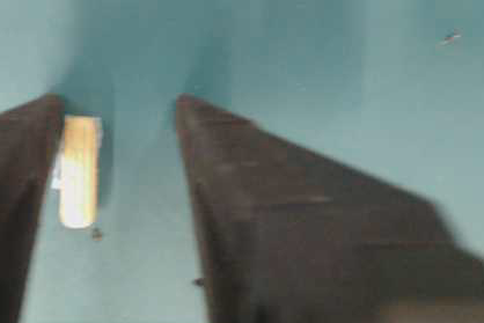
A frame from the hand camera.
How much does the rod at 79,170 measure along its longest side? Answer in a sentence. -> It measures roughly 2.3 cm.
